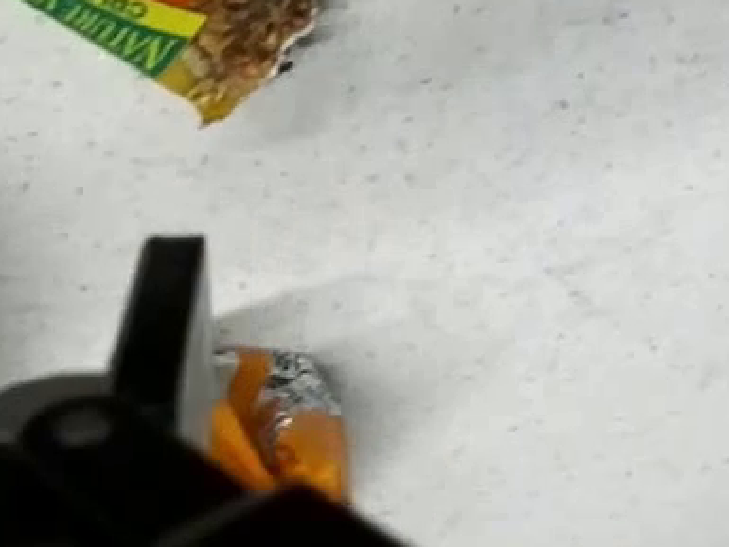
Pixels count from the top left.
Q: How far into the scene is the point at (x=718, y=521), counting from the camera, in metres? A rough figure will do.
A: 0.55
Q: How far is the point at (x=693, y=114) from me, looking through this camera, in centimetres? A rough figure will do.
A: 44
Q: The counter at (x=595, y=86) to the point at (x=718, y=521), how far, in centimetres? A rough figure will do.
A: 21
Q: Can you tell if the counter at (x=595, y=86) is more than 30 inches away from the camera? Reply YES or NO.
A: NO.
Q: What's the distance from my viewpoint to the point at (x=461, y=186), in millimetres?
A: 445
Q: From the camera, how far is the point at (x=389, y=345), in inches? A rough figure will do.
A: 19
